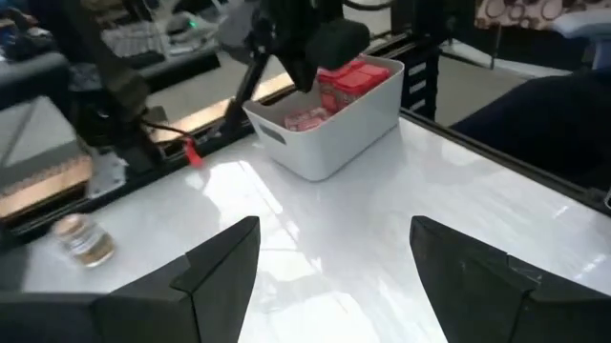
The left/right displacement of the round tan-lidded spice jar relative to the tool tip is 0.259 m left.
To be level with the round tan-lidded spice jar, the gripper must still advance 0.201 m.
